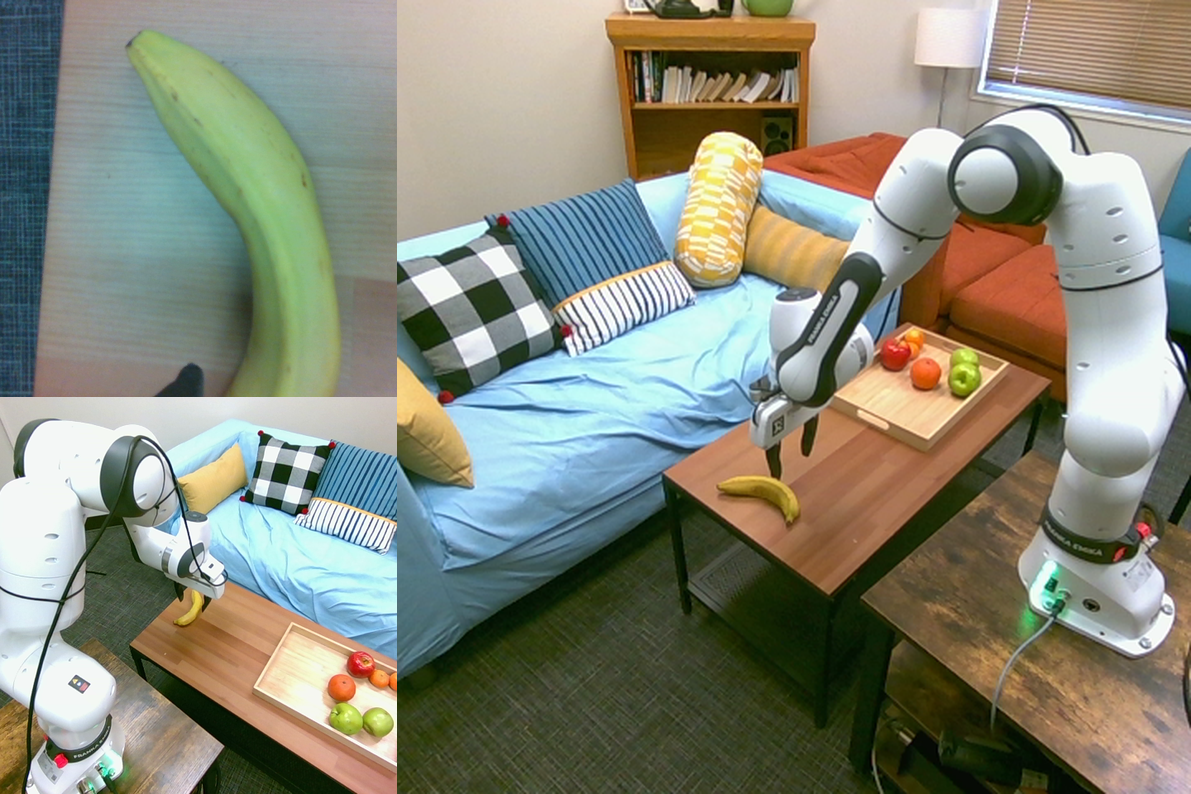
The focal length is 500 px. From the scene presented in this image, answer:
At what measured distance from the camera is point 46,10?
621mm

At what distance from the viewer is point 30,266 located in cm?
66.4

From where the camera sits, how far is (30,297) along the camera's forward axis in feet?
2.182

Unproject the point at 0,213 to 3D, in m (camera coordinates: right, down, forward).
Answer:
(-0.247, 0.019, 0.652)

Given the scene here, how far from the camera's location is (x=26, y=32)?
62.6cm

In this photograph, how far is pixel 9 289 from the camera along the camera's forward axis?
26.14 inches

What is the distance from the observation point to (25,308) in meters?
0.667

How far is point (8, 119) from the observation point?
0.638 metres

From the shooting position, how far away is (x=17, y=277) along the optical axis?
664 mm

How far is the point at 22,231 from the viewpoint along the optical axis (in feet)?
2.150
